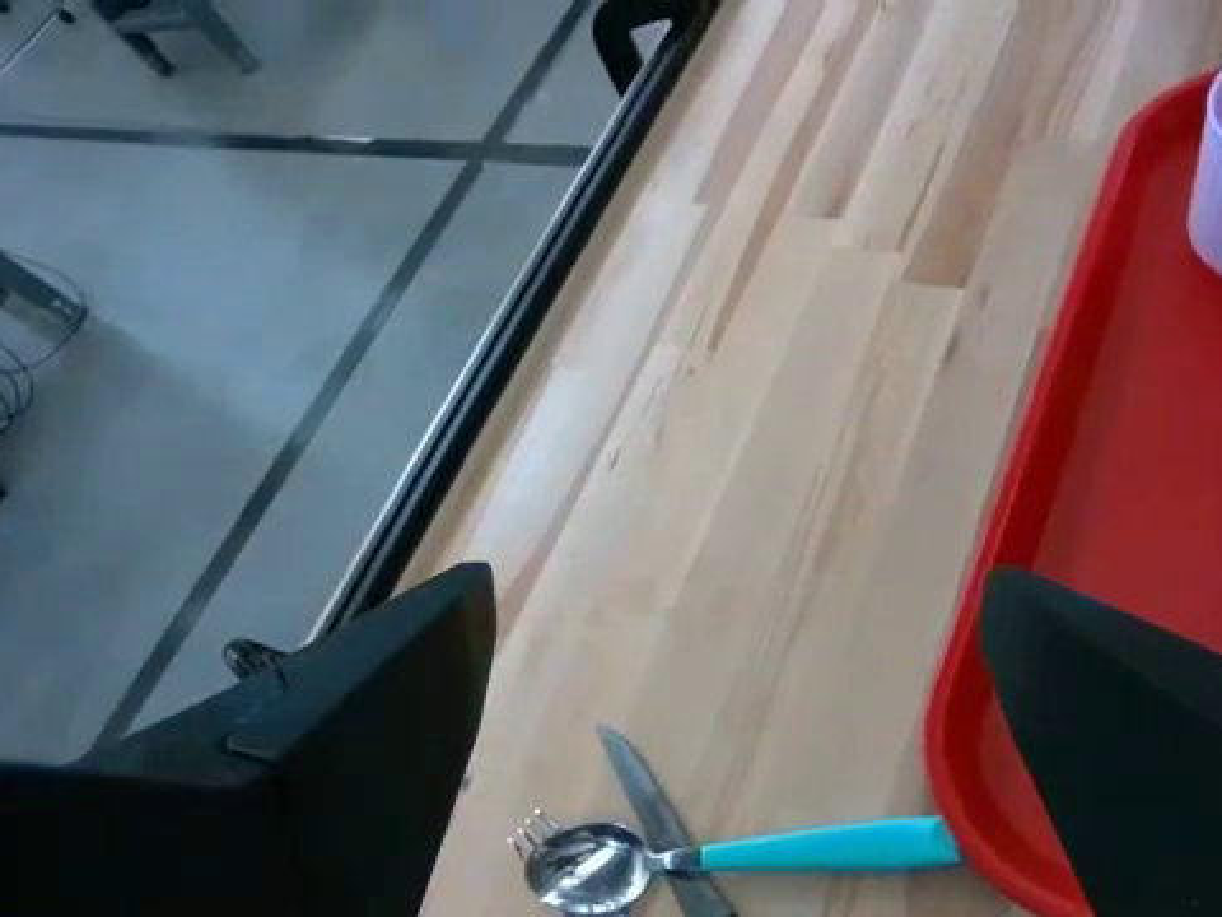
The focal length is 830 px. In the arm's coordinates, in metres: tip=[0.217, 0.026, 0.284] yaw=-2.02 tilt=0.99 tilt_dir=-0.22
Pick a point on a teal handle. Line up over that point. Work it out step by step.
Teal handle: at (882, 844)
Spot straight below the gripper: (931, 891)
Error right in the image ~ -0.016 m
Error up in the image ~ 0.018 m
Image right, in the arm's axes = (cos(yaw), sin(yaw)) = (cos(-2.02), sin(-2.02)) = (-0.434, -0.901)
Image up, in the arm's axes = (-sin(yaw), cos(yaw)) = (0.901, -0.434)
Move = error right * image right + error up * image up = -0.016 * (-0.434, -0.901) + 0.018 * (0.901, -0.434) = (0.023, 0.007) m
Goal = tip + move = (0.217, 0.026) + (0.023, 0.007) = (0.240, 0.033) m
Distance to move = sqrt(0.023**2 + 0.007**2) = 0.024 m
Lined up to begin with (within 0.02 m)? 0.024 >= 0.02, so no
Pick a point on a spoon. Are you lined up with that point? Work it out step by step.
Spoon: at (594, 864)
Spot straight below the gripper: (931, 891)
Error right in the image ~ -0.150 m
Error up in the image ~ 0.016 m
Image right, in the arm's axes = (cos(yaw), sin(yaw)) = (cos(-2.02), sin(-2.02)) = (-0.434, -0.901)
Image up, in the arm's axes = (-sin(yaw), cos(yaw)) = (0.901, -0.434)
Move = error right * image right + error up * image up = -0.150 * (-0.434, -0.901) + 0.016 * (0.901, -0.434) = (0.080, 0.128) m
Goal = tip + move = (0.217, 0.026) + (0.080, 0.128) = (0.297, 0.154) m
Distance to move = sqrt(0.080**2 + 0.128**2) = 0.151 m
Lined up (within 0.02 m)? 0.151 >= 0.02, so no
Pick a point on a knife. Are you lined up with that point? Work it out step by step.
Knife: at (627, 765)
Spot straight below the gripper: (931, 891)
Error right in the image ~ -0.137 m
Error up in the image ~ 0.061 m
Image right, in the arm's axes = (cos(yaw), sin(yaw)) = (cos(-2.02), sin(-2.02)) = (-0.434, -0.901)
Image up, in the arm's axes = (-sin(yaw), cos(yaw)) = (0.901, -0.434)
Move = error right * image right + error up * image up = -0.137 * (-0.434, -0.901) + 0.061 * (0.901, -0.434) = (0.114, 0.097) m
Goal = tip + move = (0.217, 0.026) + (0.114, 0.097) = (0.331, 0.123) m
Distance to move = sqrt(0.114**2 + 0.097**2) = 0.150 m
Lined up (within 0.02 m)? 0.150 >= 0.02, so no
